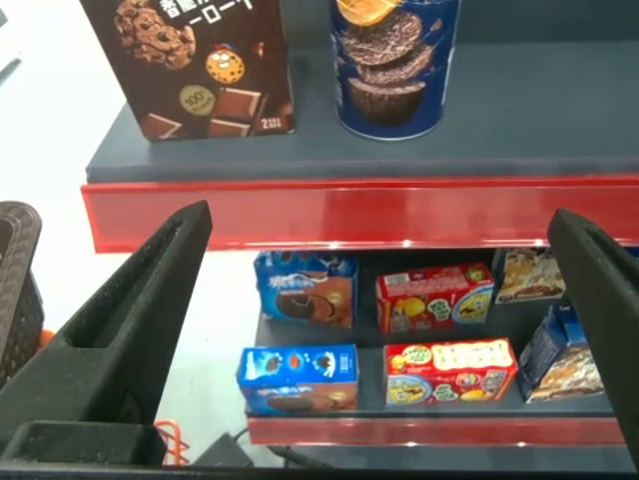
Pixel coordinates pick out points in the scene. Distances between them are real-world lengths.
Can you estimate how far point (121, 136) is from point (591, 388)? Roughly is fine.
Somewhere around 54 centimeters.
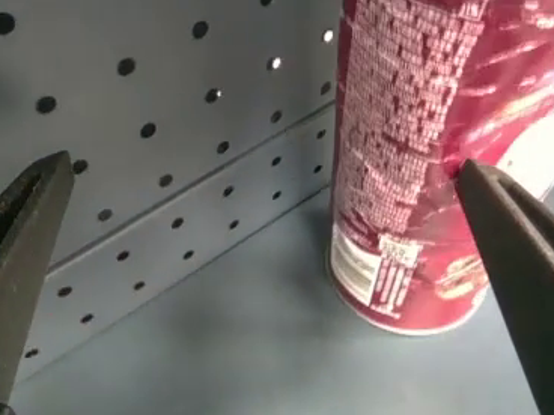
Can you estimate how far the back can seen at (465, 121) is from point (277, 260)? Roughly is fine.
Somewhere around 12 centimeters.
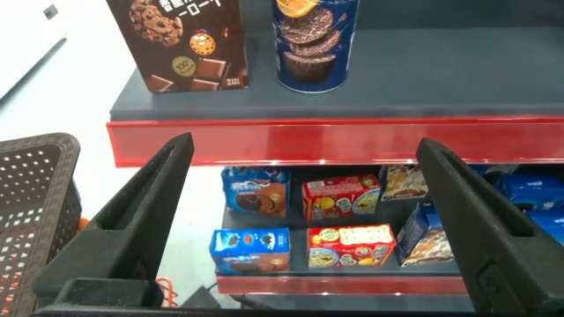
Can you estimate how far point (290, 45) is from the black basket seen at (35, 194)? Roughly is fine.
Somewhere around 33 centimeters.
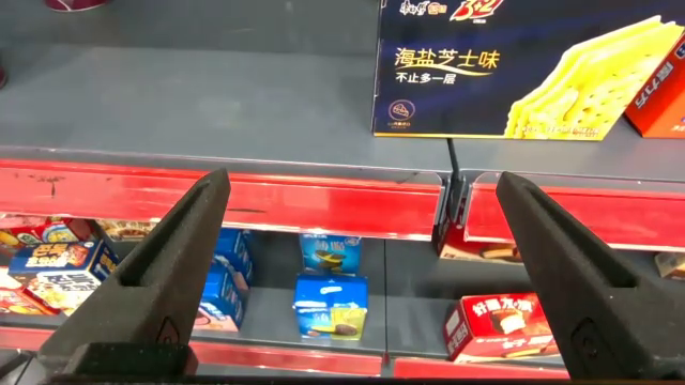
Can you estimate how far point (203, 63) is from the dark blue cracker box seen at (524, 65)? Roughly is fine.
Somewhere around 26 centimeters.
